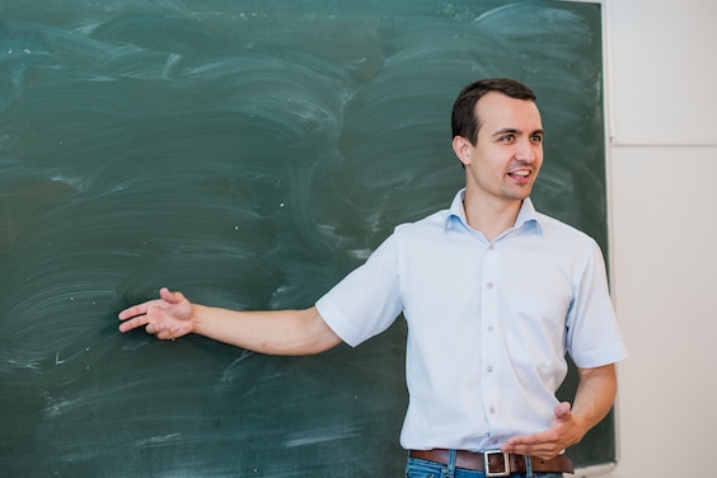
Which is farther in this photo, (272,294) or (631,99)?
(631,99)

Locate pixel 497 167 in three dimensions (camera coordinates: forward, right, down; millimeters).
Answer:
(2420, 381, -197)

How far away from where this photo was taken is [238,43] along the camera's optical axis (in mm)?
2590

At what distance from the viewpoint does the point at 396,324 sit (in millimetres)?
2853

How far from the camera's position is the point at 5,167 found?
2311 mm

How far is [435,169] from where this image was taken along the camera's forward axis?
2.92m

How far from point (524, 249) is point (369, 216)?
564mm

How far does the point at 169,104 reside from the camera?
2.50 metres

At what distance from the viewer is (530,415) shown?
7.70 ft

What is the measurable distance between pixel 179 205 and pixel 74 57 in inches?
19.3

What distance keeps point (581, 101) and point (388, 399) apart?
4.20 feet

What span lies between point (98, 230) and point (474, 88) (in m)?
1.12

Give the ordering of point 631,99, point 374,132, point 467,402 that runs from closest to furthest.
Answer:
1. point 467,402
2. point 374,132
3. point 631,99

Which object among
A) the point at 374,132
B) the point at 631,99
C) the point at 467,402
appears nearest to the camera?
the point at 467,402

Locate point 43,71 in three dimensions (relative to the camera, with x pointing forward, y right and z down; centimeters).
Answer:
(235, -84, -45)

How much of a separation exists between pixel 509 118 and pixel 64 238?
4.11 ft

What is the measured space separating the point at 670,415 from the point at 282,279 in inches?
69.4

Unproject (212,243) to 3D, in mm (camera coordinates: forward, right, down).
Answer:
(2550, -421, 13)

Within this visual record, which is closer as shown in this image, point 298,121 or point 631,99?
point 298,121

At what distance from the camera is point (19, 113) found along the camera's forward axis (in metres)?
2.33

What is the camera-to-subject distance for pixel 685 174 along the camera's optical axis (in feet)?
11.4

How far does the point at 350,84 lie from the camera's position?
2.76 metres

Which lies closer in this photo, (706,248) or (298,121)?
(298,121)
